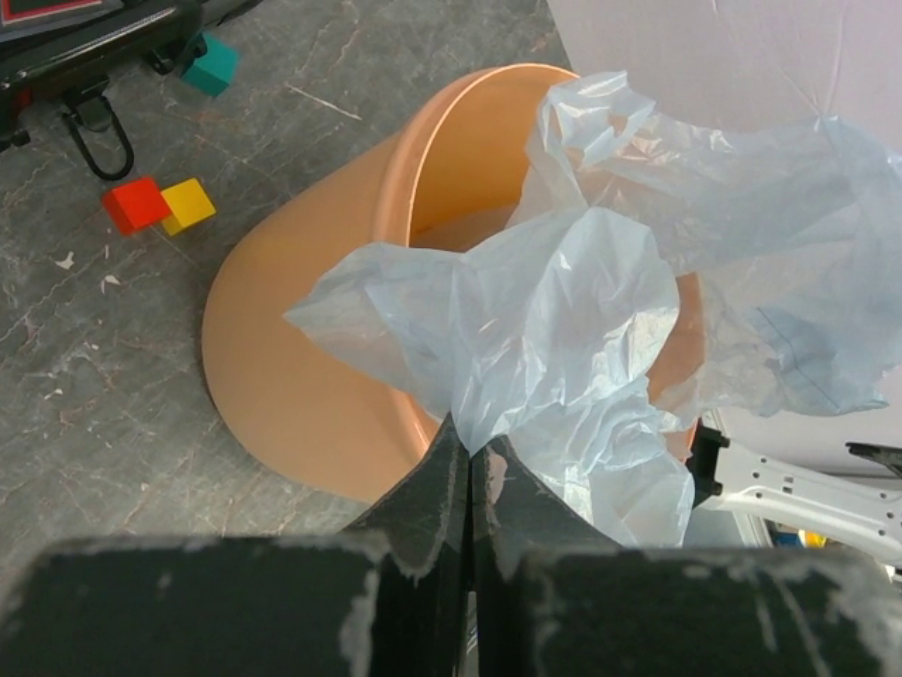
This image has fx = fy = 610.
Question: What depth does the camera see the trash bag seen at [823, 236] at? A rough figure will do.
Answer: Around 9 inches.

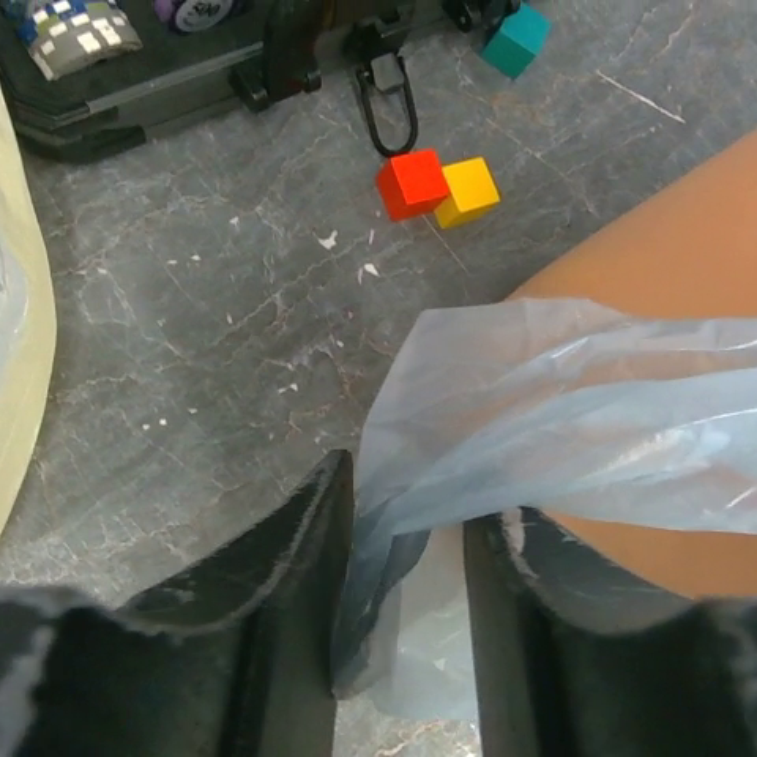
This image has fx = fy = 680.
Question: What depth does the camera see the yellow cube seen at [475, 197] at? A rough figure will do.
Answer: Around 14 inches.

